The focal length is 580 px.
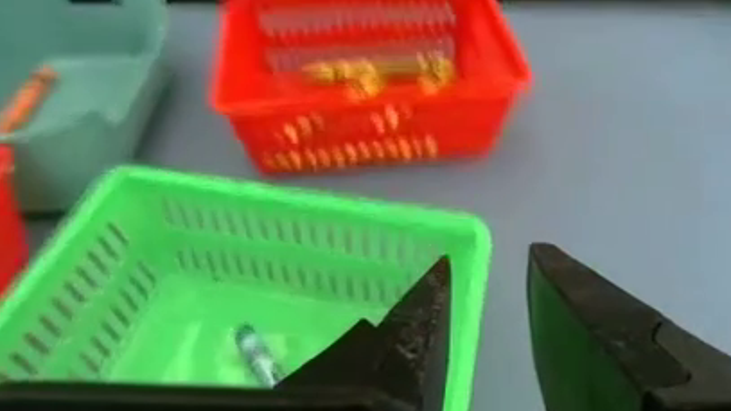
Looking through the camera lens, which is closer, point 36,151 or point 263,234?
point 263,234

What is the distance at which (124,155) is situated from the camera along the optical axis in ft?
1.006

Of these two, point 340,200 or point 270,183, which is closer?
point 340,200

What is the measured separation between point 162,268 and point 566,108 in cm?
24.0

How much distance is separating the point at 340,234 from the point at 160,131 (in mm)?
164

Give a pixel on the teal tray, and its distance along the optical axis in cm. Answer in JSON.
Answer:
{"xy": [24, 58], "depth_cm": 37.9}

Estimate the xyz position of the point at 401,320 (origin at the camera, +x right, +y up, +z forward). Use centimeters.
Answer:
(0.5, -1.4, 7.5)

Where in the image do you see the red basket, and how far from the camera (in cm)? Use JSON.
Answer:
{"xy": [367, 65], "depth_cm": 36.4}

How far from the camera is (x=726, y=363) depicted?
0.198 feet

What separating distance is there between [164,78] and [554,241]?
0.804ft

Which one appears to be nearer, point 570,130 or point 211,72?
point 570,130

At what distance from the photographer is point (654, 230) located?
277mm

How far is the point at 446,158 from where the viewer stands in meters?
0.315

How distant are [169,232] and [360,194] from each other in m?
0.094

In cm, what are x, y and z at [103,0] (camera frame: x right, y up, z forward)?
(-16.5, 13.0, 37.7)

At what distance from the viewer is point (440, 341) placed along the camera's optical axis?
72 mm

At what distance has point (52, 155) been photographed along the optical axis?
0.883 ft

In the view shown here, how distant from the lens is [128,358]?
0.245 m

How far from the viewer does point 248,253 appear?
253mm
